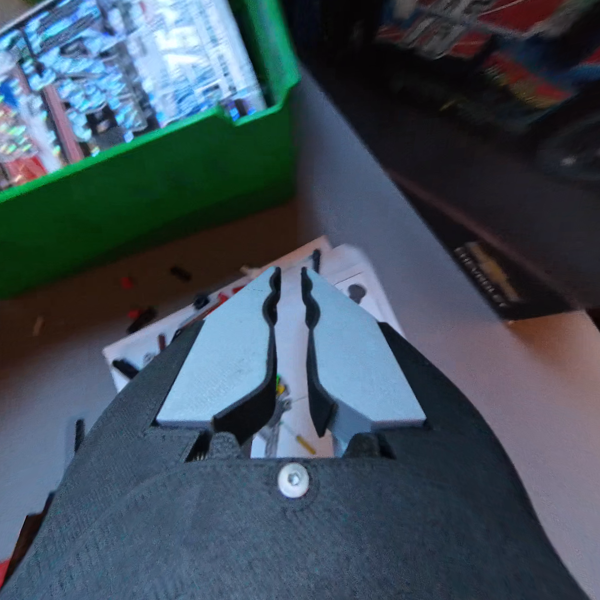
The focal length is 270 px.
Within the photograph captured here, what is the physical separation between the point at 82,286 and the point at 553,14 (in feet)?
1.006

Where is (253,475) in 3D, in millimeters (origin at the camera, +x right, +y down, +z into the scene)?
(-9, 33, 51)

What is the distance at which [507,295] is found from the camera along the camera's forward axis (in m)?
0.164

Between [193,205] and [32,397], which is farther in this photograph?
[32,397]

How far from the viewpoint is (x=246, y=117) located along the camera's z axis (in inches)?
4.75

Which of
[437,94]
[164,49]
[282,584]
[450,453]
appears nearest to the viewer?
[282,584]

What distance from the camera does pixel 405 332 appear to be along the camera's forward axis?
18.5 centimetres

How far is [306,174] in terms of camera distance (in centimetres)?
21.5

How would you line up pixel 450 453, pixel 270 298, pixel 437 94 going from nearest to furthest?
pixel 450 453, pixel 270 298, pixel 437 94

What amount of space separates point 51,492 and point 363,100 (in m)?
0.363

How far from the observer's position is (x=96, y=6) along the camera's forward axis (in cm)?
17.1

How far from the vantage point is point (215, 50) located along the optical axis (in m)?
0.171

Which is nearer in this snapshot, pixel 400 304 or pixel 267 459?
pixel 267 459

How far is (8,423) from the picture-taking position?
0.209 meters

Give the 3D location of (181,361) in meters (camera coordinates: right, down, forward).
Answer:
(-0.035, 0.018, 0.079)

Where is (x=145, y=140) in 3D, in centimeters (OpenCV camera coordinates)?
(-6.7, -6.9, 11.3)

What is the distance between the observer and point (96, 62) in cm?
17.4

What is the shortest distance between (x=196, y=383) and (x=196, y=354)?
1.1cm

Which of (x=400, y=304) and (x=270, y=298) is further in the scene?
(x=400, y=304)

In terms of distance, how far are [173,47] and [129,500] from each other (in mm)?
242

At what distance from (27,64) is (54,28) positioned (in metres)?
0.031

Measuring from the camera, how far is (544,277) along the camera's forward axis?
0.445ft

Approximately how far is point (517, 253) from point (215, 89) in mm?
206
